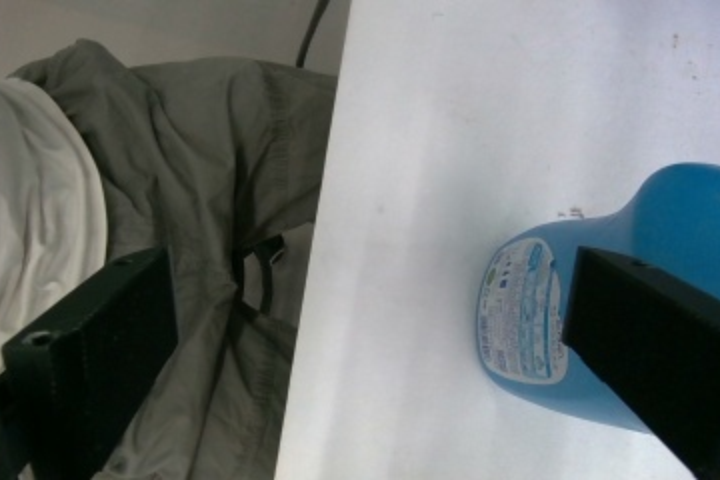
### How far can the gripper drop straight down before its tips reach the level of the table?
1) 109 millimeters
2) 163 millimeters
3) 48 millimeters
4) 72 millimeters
2) 163 millimeters

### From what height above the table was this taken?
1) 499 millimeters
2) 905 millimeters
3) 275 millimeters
3) 275 millimeters

